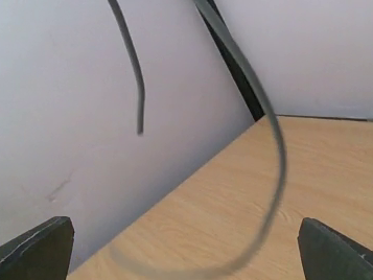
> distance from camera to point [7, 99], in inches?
~29.5 in
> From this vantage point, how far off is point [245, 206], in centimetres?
~66.3 cm
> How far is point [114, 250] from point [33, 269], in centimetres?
~68.4 cm
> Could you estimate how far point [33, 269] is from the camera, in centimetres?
~10.9 cm
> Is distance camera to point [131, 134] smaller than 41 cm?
No
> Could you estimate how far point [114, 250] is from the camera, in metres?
~0.764 m
